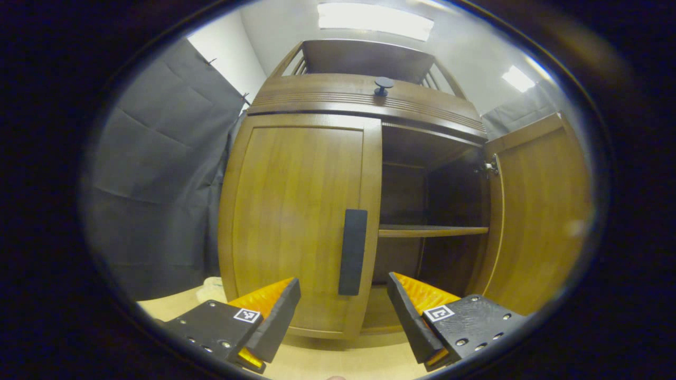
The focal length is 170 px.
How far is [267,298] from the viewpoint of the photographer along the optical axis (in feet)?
0.26

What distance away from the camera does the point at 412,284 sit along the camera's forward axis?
9.6cm

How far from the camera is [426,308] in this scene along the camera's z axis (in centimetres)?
6.2

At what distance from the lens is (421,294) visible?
79 millimetres

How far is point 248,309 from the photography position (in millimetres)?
63

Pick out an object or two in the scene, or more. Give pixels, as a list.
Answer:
- small round knob (383, 84)
- shoe cabinet (364, 97)
